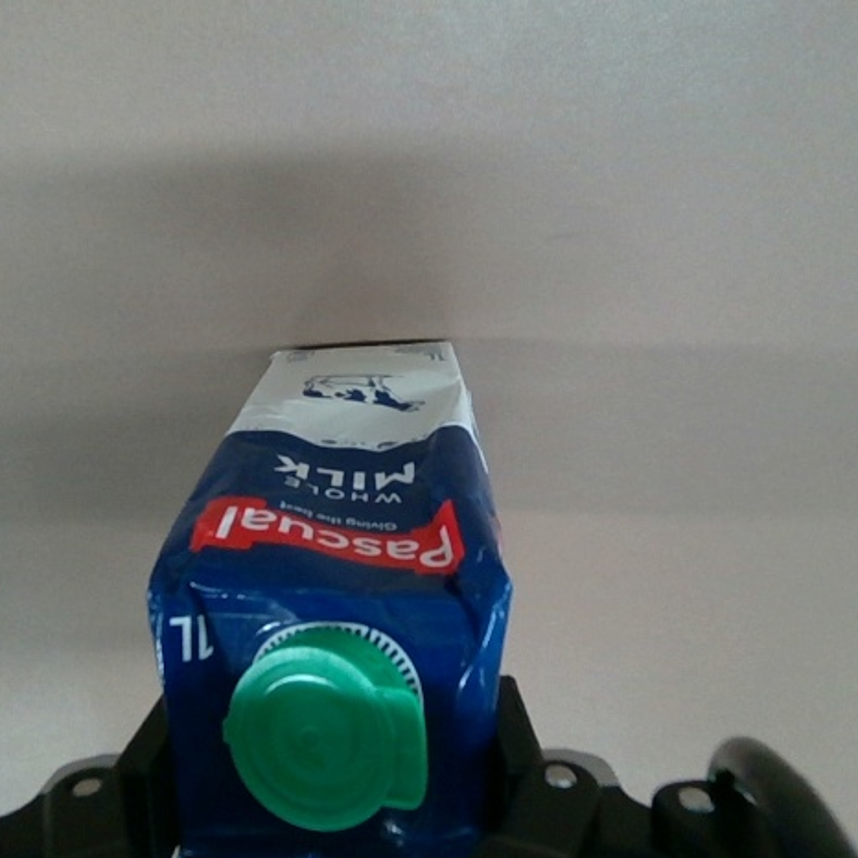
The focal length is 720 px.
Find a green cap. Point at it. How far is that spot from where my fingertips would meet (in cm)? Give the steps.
Where the fingertips would meet: pixel (342, 704), depth ≈ 16.4 cm
Green cap: pixel (324, 726), depth ≈ 11.8 cm
Forward = object depth − fingertip depth = 11.8 − 16.4 = -4.6 cm
Right of the fingertips ≈ 0.0 cm
Down from the fingertips ≈ -1.3 cm
Distance = √(forward² + right² + down²) = √((-4.6)² + 0.0² + (-1.3)²) = 4.8 cm
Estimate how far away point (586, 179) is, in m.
0.268
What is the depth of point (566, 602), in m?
0.354
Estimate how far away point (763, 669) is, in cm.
36.8
